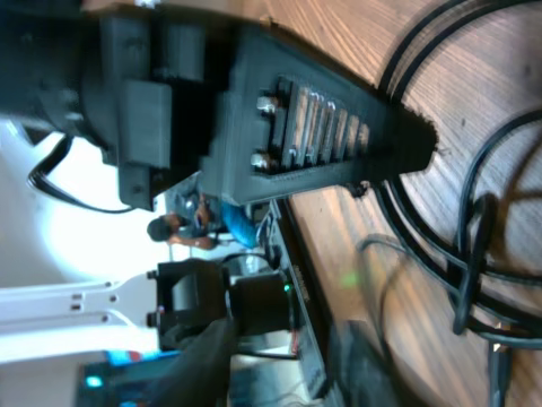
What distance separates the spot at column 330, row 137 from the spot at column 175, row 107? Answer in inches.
About 2.1 in
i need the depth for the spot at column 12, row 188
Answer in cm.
About 295.4 cm
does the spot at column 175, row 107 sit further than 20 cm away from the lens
No
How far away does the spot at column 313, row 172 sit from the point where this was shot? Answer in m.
About 0.136 m
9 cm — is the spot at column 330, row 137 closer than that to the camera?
No
